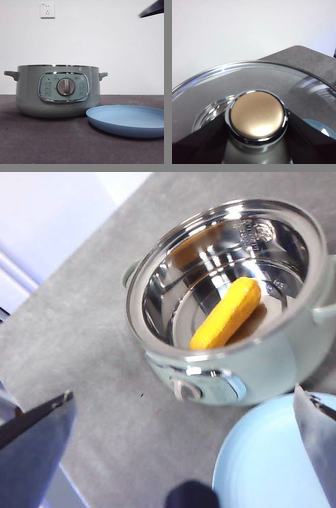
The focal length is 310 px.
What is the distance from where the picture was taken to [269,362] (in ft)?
1.013

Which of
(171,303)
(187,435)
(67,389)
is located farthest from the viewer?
(67,389)

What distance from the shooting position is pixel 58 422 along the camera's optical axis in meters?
0.113

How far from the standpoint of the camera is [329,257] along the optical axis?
31.0 centimetres

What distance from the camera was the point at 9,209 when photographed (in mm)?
1205

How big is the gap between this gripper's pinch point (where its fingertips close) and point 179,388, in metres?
0.218

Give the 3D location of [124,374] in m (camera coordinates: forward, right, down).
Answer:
(0.526, -0.072, 0.056)

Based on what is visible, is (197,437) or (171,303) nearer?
(197,437)

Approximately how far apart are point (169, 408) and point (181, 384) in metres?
0.119

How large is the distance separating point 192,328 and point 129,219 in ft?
1.568

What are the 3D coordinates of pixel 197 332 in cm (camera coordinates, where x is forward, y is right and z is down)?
(39.4, 3.7, -0.9)

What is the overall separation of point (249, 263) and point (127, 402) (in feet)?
0.902

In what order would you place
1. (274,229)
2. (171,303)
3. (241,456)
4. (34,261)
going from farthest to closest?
(34,261) > (171,303) > (274,229) > (241,456)

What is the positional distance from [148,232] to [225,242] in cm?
34.4

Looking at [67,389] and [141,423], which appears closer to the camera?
[141,423]

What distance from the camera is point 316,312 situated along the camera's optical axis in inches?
11.52

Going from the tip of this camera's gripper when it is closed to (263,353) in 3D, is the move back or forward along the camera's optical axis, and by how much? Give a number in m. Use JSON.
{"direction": "forward", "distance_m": 0.164}

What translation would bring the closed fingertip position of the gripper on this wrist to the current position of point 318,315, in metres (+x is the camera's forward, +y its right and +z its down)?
(0.160, 0.135, -0.049)

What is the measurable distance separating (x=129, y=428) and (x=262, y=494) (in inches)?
8.04

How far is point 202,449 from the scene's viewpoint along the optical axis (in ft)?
1.300

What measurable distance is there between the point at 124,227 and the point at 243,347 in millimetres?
611

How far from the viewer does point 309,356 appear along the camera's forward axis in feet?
1.089

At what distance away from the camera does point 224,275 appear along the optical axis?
462 mm

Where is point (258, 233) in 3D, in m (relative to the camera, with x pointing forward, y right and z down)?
(0.408, 0.119, -0.140)

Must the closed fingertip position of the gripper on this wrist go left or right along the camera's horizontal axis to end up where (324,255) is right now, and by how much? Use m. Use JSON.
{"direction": "right", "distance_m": 0.144}

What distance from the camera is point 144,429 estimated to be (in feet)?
1.476
